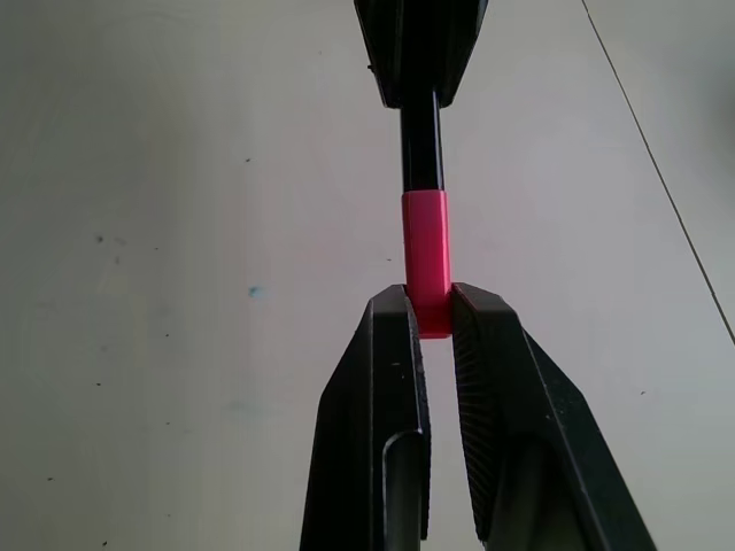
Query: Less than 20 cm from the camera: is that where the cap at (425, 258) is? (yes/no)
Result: yes
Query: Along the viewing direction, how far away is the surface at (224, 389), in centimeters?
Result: 16.5 cm
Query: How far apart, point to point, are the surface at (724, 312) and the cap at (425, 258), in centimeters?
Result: 19.7 cm
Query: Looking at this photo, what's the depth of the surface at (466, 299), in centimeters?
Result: 8.6 cm
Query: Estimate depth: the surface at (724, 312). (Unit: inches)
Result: 8.4 in
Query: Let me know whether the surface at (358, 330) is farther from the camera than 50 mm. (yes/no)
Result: yes
